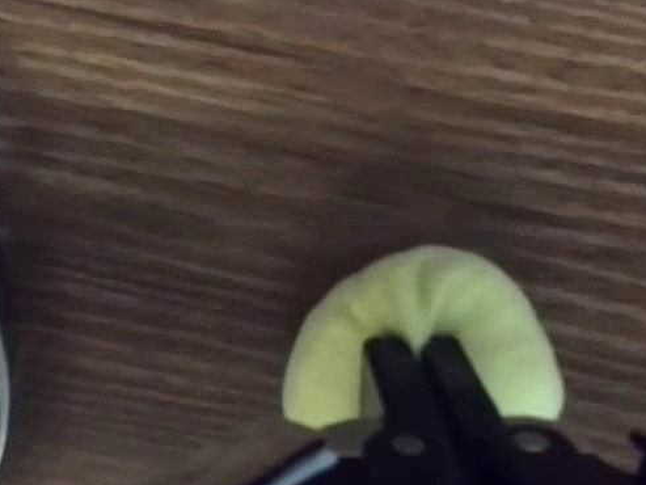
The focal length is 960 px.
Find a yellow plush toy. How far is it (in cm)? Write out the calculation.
Location: (435, 290)
Endpoints: (294, 341), (543, 329)
Span in the image = √((543 - 294)² + (341 - 329)²) = 249 px
Physical span ≈ 4.3 cm
Depth = focal length × physical span / span in the image = 960 × 4.3 / 249 = 16.6 cm
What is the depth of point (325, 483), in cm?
11.4
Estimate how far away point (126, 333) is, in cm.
18.7
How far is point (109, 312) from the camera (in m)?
0.186
